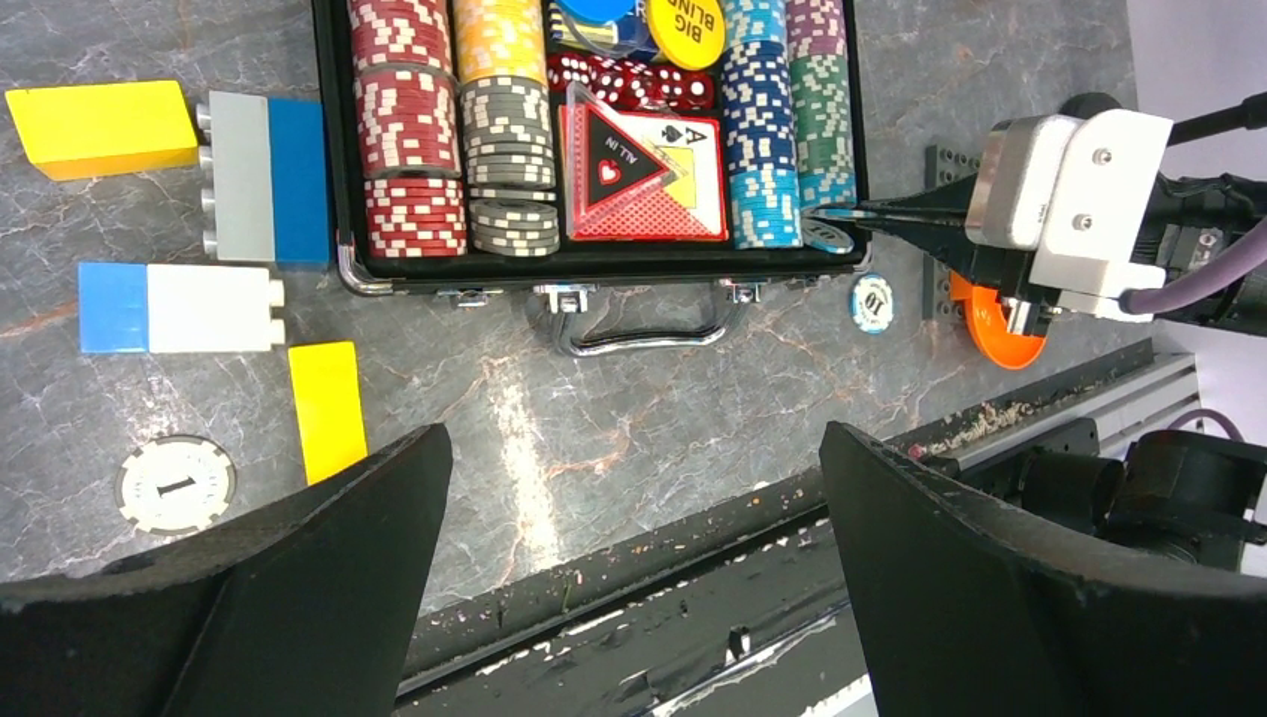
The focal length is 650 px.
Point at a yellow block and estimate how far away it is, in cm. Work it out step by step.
Pixel: (99, 130)
Opposite edges: (99, 85), (104, 173)
Size in the image = √((104 − 99)² + (173 − 85)²) = 88 px
Actual size ≈ 3.1 cm
Distance = focal length × actual size ÷ size in the image = 650 × 3.1 ÷ 88 = 22.9 cm
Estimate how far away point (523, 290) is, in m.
0.328
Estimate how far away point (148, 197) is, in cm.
25.5
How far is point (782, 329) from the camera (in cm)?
40.6
